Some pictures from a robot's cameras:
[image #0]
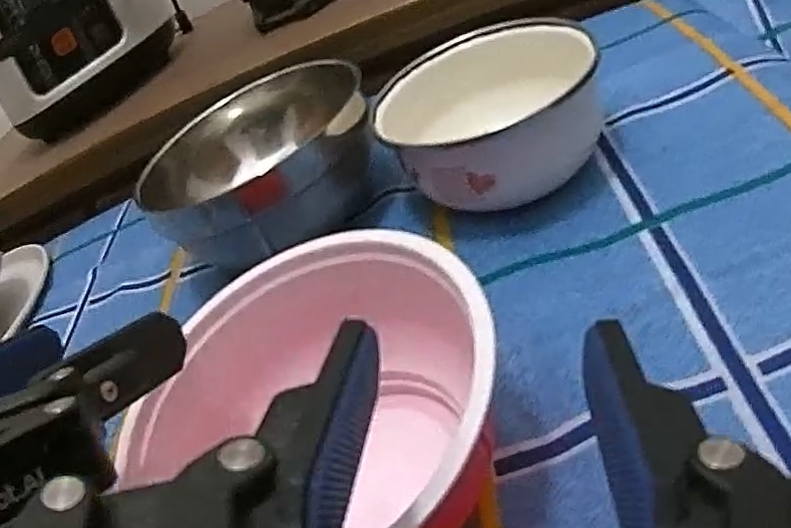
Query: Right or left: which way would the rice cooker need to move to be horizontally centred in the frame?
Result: right
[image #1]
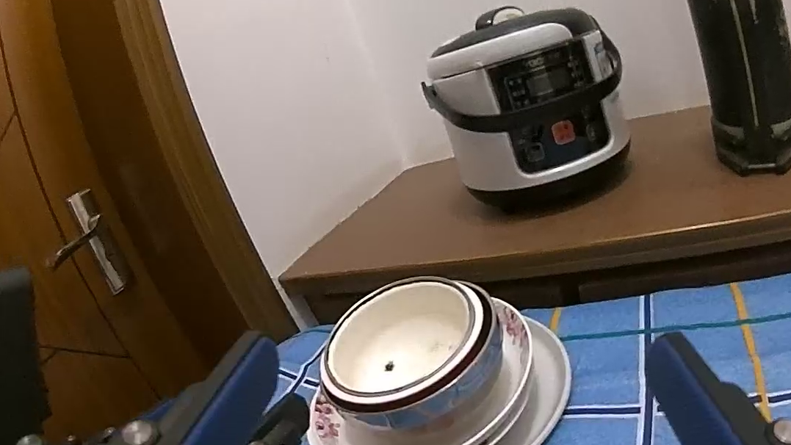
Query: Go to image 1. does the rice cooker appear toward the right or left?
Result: right
